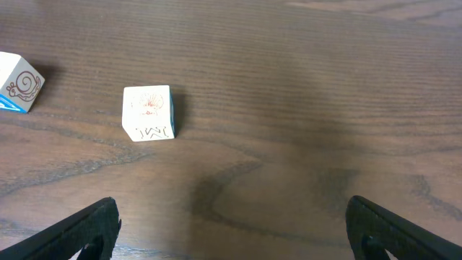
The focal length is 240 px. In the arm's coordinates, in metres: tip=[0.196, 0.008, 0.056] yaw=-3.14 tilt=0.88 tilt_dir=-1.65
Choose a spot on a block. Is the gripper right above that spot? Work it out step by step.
Block: pixel (22, 80)
Spot straight below the gripper: (218, 225)
Gap right in the picture ≈ -0.139 m
Gap up in the picture ≈ 0.088 m
Picture right, in the arm's axes = (cos(yaw), sin(yaw)) = (cos(-3.14), sin(-3.14)) = (-1.000, -0.002)
Picture up, in the arm's axes = (-sin(yaw), cos(yaw)) = (0.002, -1.000)
Move = gap right × picture right + gap up × picture up = -0.139 × (-1.000, -0.002) + 0.088 × (0.002, -1.000) = (0.139, -0.088) m
New position = tip + move = (0.196, 0.008) + (0.139, -0.088) = (0.335, -0.080) m
Distance to move = √(0.139² + (-0.088)²) = 0.165 m
Lined up (within 0.02 m)? 0.165 ≥ 0.02, so no
